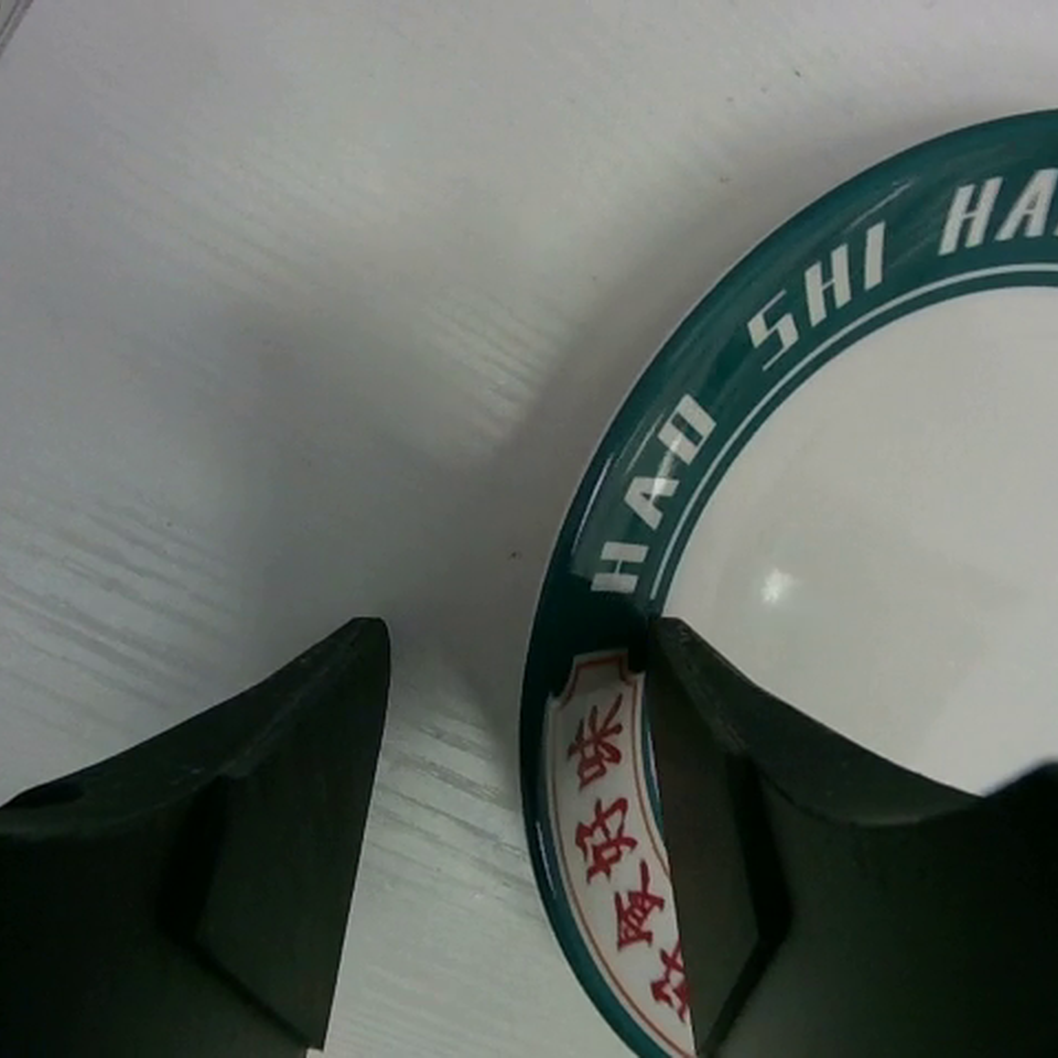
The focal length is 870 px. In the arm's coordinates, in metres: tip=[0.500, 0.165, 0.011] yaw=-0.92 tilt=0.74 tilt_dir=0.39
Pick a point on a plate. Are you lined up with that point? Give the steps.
Plate: at (924, 468)
Going straight down, the gripper lands at: (512, 635)
Offset right in the picture ~ 0.074 m
Offset up in the picture ~ 0.028 m
Picture right, in the arm's axes = (cos(yaw), sin(yaw)) = (cos(-0.92), sin(-0.92)) = (0.606, -0.796)
Picture up, in the arm's axes = (-sin(yaw), cos(yaw)) = (0.796, 0.606)
Move = offset right * picture right + offset up * picture up = 0.074 * (0.606, -0.796) + 0.028 * (0.796, 0.606) = (0.067, -0.042) m
Goal = tip + move = (0.500, 0.165) + (0.067, -0.042) = (0.567, 0.123) m
Length of the move = sqrt(0.067**2 + (-0.042)**2) = 0.079 m
Lined up (within 0.02 m)? 0.079 >= 0.02, so no
